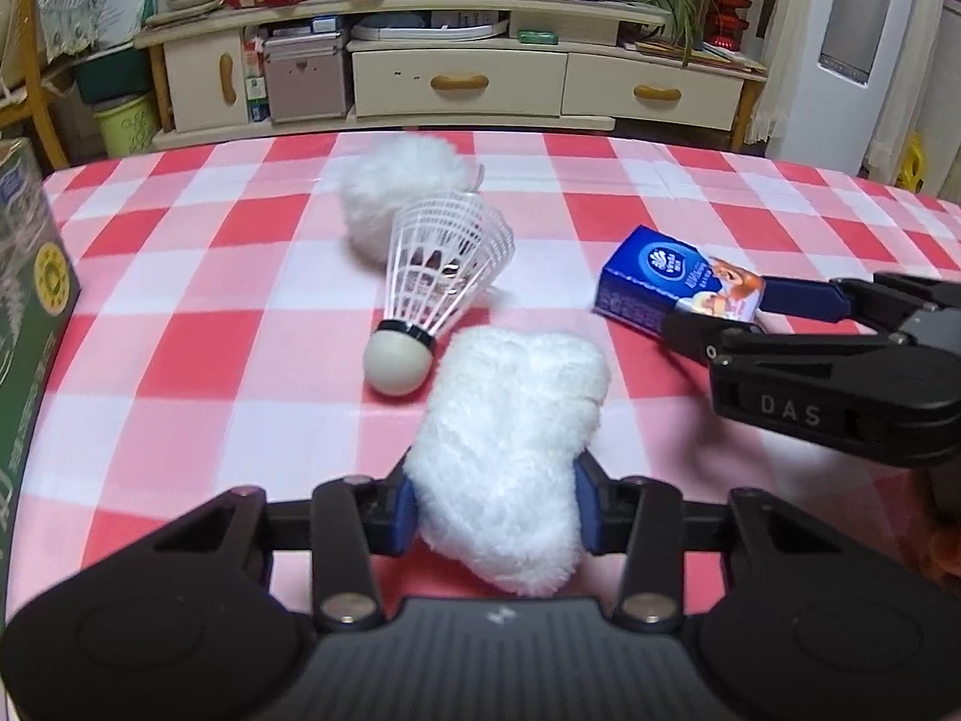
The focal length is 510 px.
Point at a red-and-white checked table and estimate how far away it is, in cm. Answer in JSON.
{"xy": [181, 350], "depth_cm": 19.6}
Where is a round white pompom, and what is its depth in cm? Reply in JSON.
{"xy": [394, 192], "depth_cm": 20.9}
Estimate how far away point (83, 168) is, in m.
0.33
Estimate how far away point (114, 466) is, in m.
0.15
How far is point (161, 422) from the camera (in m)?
0.17
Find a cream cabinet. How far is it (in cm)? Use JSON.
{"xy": [463, 76], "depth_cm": 108.1}
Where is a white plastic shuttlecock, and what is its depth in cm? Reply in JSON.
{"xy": [439, 285], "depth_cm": 19.5}
